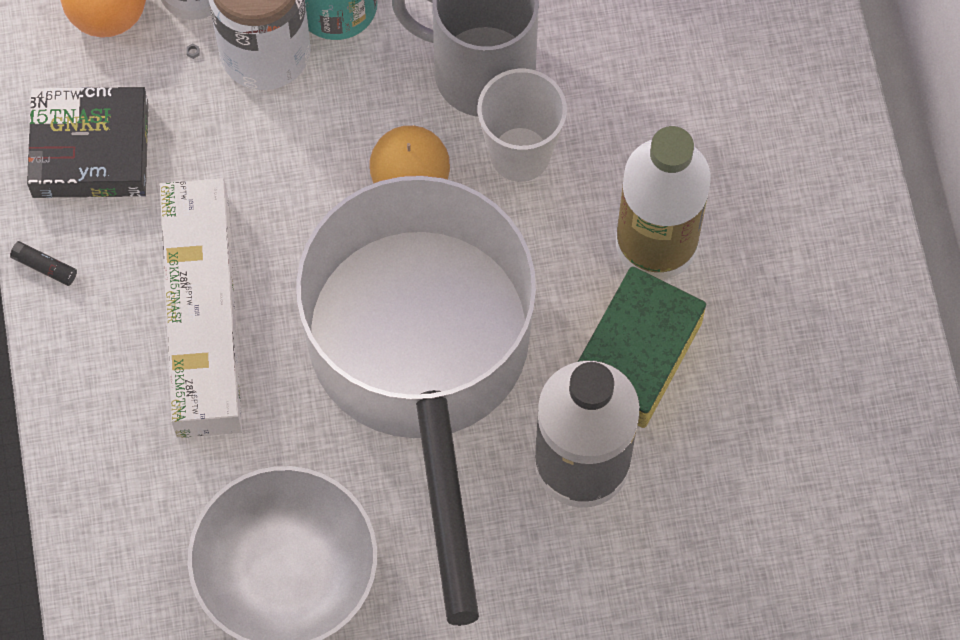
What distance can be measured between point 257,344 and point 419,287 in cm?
12.8

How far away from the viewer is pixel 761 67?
2.094m

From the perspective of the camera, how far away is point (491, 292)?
6.638 ft

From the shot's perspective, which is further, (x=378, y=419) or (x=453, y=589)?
(x=378, y=419)

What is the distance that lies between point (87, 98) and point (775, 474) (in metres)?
0.588

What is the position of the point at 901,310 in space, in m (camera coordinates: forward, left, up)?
(2.023, -0.314, 0.007)

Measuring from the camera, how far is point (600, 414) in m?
1.835

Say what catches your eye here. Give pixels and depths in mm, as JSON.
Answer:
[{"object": "box", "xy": [88, 142], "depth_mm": 2039}, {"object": "bottle", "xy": [663, 204], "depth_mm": 1911}]

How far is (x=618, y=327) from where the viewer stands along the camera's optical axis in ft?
6.481

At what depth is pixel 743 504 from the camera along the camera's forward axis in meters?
1.969

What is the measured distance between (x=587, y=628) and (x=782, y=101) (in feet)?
1.453

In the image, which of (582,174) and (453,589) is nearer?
(453,589)

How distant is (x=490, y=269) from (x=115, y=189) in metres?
0.288

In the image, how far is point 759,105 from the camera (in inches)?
82.00

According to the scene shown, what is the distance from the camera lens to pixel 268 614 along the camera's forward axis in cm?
193.4

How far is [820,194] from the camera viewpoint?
2057 mm

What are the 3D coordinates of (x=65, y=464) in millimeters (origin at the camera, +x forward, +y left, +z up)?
(1979, 302, -105)
